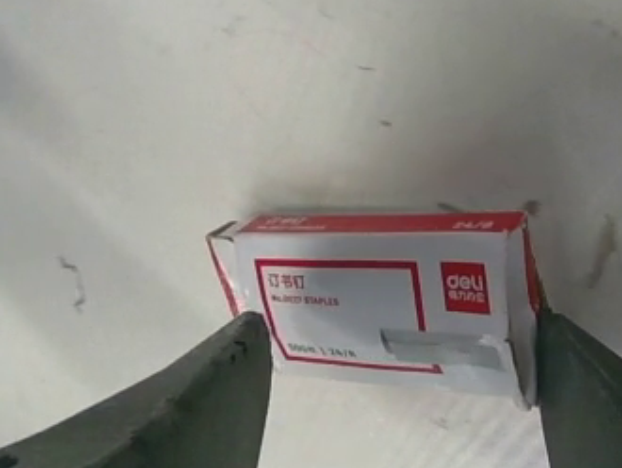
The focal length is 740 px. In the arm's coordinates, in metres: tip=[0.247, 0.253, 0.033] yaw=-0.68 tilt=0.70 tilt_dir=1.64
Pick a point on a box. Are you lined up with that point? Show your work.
Box: pixel (417, 300)
Spot straight below the gripper: (403, 327)
Offset right in the picture ~ 0.004 m
Offset up in the picture ~ 0.007 m
Picture right, in the arm's axes = (cos(yaw), sin(yaw)) = (cos(-0.68), sin(-0.68)) = (0.778, -0.629)
Picture up, in the arm's axes = (-sin(yaw), cos(yaw)) = (0.629, 0.778)
Move = offset right * picture right + offset up * picture up = 0.004 * (0.778, -0.629) + 0.007 * (0.629, 0.778) = (0.008, 0.003) m
Goal = tip + move = (0.247, 0.253) + (0.008, 0.003) = (0.255, 0.256) m
Length of the move = sqrt(0.008**2 + 0.003**2) = 0.009 m
Lined up (within 0.02 m)? 0.009 < 0.02, so yes
